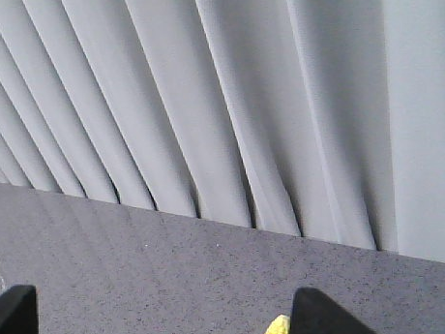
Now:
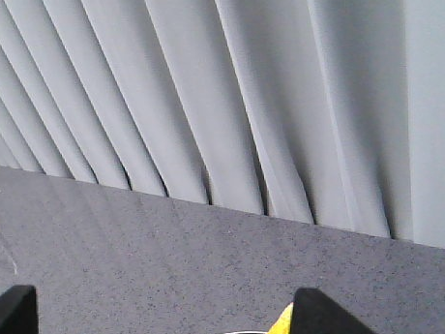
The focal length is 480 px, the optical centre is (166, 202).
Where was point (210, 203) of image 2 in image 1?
[198, 217]
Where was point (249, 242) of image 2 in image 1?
[237, 255]
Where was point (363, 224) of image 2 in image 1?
[348, 236]
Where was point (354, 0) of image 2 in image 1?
[335, 18]
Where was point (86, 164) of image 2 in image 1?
[75, 178]
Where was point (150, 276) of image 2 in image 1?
[139, 290]
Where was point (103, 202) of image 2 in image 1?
[92, 217]
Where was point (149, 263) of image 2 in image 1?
[138, 278]
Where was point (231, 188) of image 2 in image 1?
[219, 201]
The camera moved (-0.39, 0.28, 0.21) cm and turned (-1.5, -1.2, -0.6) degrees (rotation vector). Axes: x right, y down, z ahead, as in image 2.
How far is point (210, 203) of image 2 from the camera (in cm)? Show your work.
Match in image 1: (198, 217)
Lens distortion: small
Without the rotation = (198, 217) rotated by (1.5, 1.2, 0.6) degrees = (208, 205)
Disparity in x = 208 − 210 = -2 px, too small to triangulate
Depth ≈ 93.4 cm
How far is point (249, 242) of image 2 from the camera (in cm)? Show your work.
Match in image 1: (237, 255)
Lens distortion: small
Without the rotation = (237, 255) rotated by (1.5, 1.2, 0.6) degrees = (247, 243)
Disparity in x = 247 − 249 = -2 px, too small to triangulate
Depth ≈ 78.6 cm
